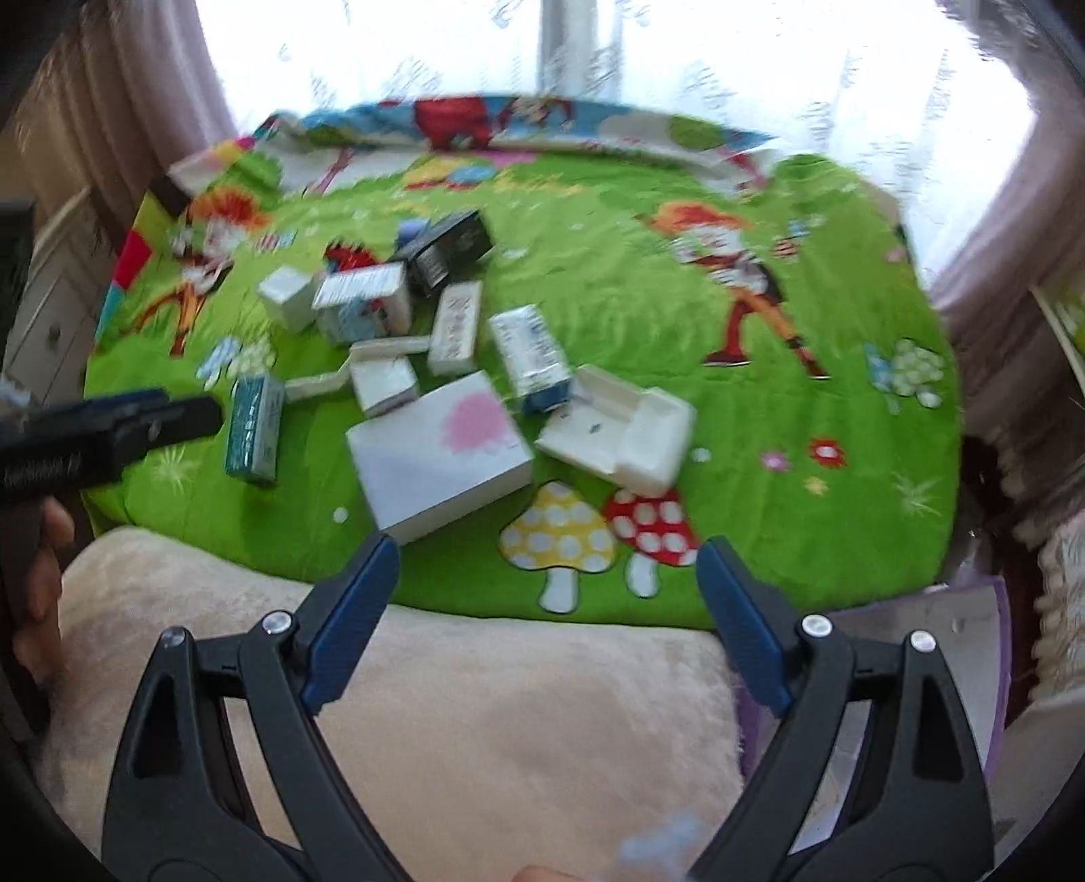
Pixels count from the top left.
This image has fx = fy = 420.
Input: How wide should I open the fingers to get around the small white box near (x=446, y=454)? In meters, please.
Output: 0.088 meters or so.
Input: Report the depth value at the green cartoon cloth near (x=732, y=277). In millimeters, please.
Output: Close to 351 millimeters.
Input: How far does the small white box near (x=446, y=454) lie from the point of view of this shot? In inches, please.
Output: It's 8.4 inches away.
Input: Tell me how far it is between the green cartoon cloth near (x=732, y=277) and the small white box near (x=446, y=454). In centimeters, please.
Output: 30.7 centimeters or so.
